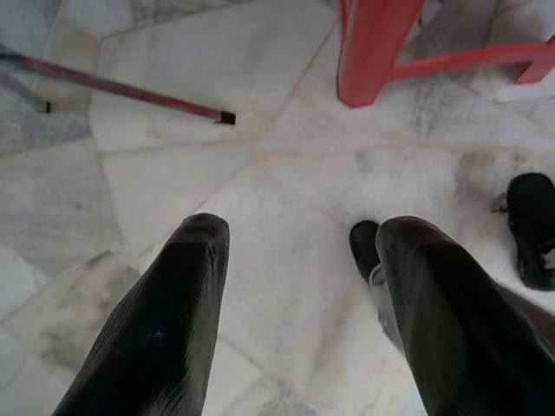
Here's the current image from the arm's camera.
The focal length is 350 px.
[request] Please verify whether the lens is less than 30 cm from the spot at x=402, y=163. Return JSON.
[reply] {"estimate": false}
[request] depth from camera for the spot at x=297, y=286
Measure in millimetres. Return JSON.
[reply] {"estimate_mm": 662}
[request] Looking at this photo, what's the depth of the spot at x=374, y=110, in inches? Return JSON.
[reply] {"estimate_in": 25.0}
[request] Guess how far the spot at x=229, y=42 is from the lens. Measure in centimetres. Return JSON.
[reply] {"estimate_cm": 66.7}
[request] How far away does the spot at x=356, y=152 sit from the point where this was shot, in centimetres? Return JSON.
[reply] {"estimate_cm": 64.1}
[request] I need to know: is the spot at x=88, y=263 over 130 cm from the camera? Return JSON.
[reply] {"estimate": false}
